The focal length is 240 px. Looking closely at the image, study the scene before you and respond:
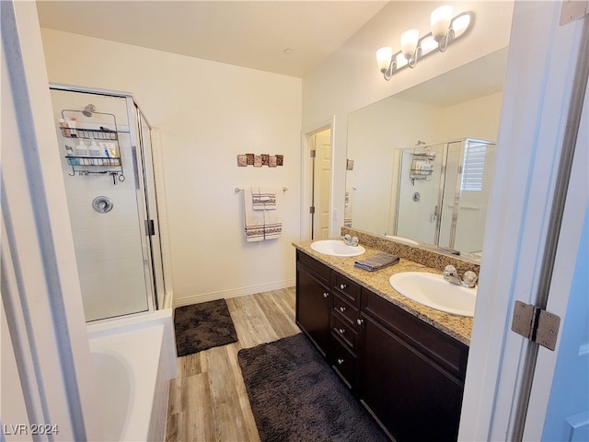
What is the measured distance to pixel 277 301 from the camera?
291cm

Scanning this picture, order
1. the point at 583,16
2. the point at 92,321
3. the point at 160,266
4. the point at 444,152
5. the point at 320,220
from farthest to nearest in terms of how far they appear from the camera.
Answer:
the point at 320,220 > the point at 160,266 > the point at 92,321 > the point at 444,152 > the point at 583,16

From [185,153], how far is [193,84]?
714 millimetres

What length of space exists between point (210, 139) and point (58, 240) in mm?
2441

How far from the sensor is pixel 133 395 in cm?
113

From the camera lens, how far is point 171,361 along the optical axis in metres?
1.73

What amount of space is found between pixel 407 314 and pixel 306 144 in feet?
7.81

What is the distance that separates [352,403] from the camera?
155 cm

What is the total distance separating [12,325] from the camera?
0.35 meters

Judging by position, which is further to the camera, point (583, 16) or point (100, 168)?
point (100, 168)

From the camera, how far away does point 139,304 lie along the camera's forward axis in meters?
2.11

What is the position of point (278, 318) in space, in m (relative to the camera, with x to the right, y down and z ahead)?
(-0.17, 1.03, 2.55)

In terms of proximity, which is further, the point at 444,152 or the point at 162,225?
the point at 162,225

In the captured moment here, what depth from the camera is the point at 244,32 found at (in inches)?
80.6

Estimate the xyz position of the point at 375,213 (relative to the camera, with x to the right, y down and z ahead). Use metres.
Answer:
(0.70, -0.07, 2.06)

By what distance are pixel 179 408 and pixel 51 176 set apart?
1.72 meters

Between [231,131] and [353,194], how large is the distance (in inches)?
60.9

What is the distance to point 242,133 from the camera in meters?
2.76

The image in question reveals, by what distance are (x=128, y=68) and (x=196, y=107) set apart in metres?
0.64

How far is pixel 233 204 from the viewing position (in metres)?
2.84

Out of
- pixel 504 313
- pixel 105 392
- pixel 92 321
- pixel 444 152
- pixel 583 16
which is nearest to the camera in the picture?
pixel 583 16

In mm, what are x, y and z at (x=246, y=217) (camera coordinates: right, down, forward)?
(-567, -38, 2822)
